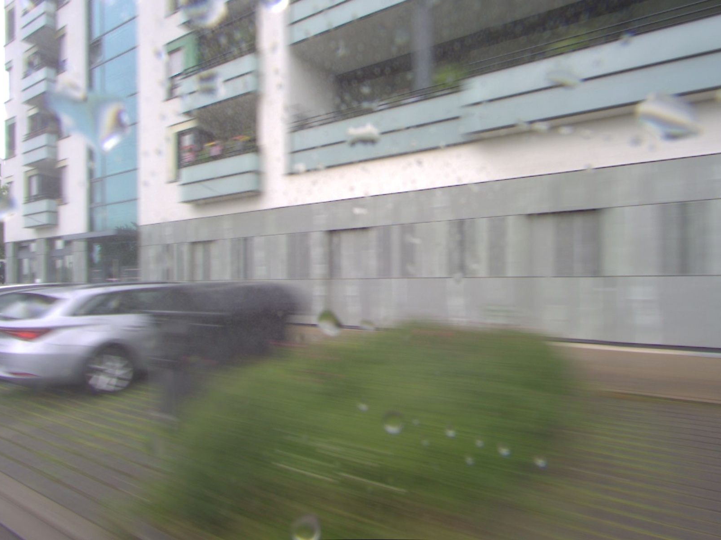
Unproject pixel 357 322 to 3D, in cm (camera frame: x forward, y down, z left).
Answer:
(1150, 131, 8)

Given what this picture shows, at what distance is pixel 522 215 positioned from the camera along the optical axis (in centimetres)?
915

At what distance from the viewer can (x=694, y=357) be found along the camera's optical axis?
7.11 metres

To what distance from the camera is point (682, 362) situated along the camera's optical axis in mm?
6991

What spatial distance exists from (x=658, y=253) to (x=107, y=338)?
8.99m

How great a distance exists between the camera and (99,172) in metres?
19.2

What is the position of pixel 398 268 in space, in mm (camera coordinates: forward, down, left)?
(10712, -30, -914)

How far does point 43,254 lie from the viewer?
21.2 metres

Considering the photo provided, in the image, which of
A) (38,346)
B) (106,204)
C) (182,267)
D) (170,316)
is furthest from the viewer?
(106,204)

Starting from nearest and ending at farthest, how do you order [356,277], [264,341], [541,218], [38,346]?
[264,341], [38,346], [541,218], [356,277]

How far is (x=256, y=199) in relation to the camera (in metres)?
13.4

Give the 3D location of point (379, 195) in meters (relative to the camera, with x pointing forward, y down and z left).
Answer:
(11.00, -1.76, -0.47)

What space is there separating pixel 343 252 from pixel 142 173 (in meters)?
9.60

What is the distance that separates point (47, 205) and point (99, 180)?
3.56m

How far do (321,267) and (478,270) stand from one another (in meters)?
4.36

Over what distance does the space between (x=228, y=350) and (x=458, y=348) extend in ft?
6.79

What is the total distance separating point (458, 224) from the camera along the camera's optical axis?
32.4 ft

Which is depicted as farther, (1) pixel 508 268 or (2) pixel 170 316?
(1) pixel 508 268

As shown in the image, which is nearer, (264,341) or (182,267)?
(264,341)

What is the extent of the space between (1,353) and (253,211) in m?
8.71

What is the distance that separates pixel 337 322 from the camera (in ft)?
38.9

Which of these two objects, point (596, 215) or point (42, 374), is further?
point (596, 215)

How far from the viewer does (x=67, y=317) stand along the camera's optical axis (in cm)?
569
